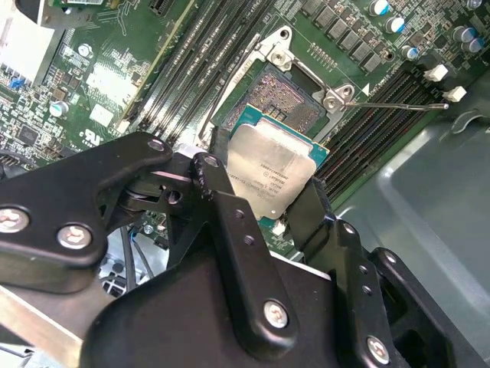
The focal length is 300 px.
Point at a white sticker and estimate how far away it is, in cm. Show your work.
Location: (99, 114)
Endpoints: (93, 110), (111, 120)
Apparent size = sqrt((111 - 93)**2 + (120 - 110)**2) = 21 px
True size ~ 1.4 cm
Distance = focal length * true size / apparent size = 300 * 1.4 / 21 = 20.0 cm
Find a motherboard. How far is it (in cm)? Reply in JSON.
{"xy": [182, 72], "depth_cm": 19.5}
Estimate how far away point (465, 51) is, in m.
0.193
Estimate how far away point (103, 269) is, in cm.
28.1
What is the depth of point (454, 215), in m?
0.166
